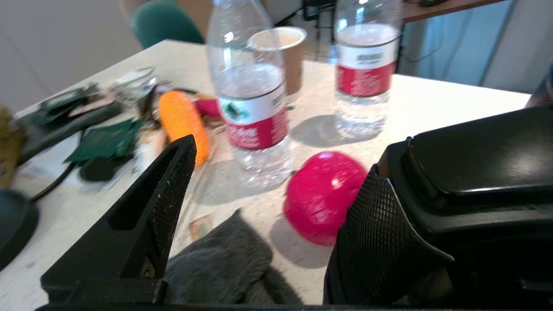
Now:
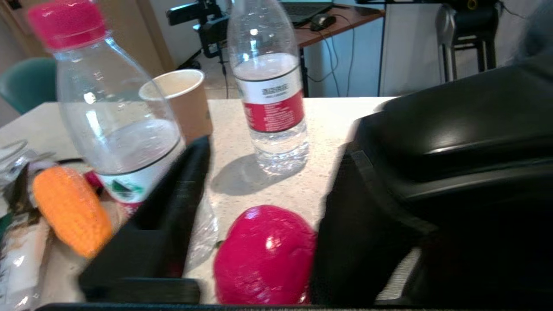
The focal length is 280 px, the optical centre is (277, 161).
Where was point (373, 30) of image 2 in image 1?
[493, 14]
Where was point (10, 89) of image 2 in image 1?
[139, 24]
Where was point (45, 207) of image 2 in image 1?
[165, 119]
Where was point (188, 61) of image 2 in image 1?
[281, 22]
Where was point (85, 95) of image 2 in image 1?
[227, 34]
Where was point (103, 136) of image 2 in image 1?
[230, 67]
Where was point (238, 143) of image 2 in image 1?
[321, 103]
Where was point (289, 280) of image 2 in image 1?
[344, 209]
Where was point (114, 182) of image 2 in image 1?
[228, 105]
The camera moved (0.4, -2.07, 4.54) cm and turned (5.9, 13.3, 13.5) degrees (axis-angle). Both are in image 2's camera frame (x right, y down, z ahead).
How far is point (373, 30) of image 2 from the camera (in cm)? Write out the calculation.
Same point in image 1: (493, 14)
Lens distortion: small
Without the rotation = (493, 14) rotated by (-5.9, -13.3, -13.5) degrees = (368, 32)
Shift in x = 368 − 373 = -5 px, too small to triangulate
Depth by eye ≈ 141.2 cm
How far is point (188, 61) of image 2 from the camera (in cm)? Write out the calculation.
Same point in image 1: (281, 22)
Lens distortion: small
Without the rotation = (281, 22) rotated by (-5.9, -13.3, -13.5) degrees = (187, 62)
Shift in x = 187 − 188 = -1 px, too small to triangulate
Depth by eye ≈ 306.4 cm
